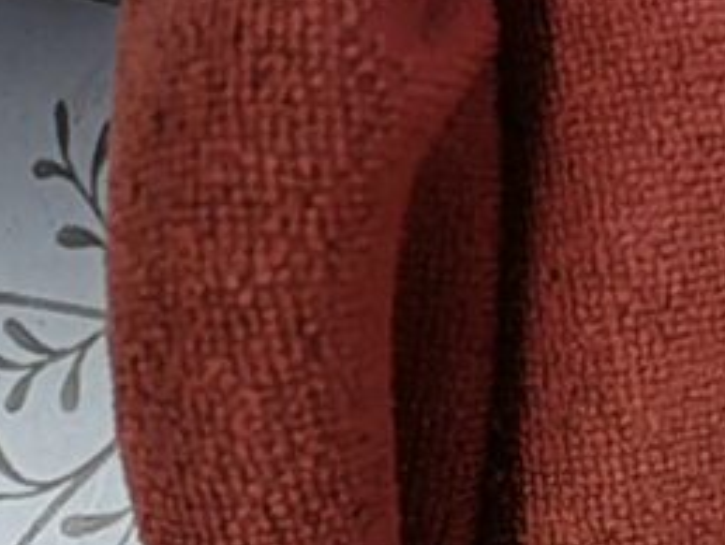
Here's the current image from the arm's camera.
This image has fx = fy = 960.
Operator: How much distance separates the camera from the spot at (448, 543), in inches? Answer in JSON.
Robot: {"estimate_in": 3.7}
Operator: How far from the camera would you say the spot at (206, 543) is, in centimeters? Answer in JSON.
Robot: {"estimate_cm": 7.3}
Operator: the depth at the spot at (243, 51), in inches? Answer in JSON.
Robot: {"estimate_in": 2.8}
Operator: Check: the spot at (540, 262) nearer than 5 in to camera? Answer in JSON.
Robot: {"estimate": true}
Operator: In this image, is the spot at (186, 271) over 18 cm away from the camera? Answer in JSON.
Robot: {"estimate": false}
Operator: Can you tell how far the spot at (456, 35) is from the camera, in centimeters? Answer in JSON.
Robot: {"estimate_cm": 8.8}
